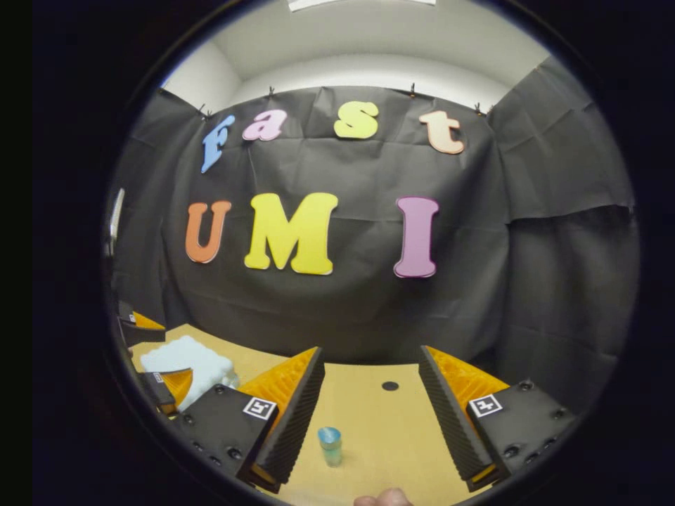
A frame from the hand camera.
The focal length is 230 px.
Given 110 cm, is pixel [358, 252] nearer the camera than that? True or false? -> true
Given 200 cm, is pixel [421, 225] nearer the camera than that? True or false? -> true
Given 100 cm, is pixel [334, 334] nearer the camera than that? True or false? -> true
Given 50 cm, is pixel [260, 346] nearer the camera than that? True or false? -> false
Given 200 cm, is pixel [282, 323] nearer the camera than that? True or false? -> true
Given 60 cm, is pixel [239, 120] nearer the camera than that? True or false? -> false
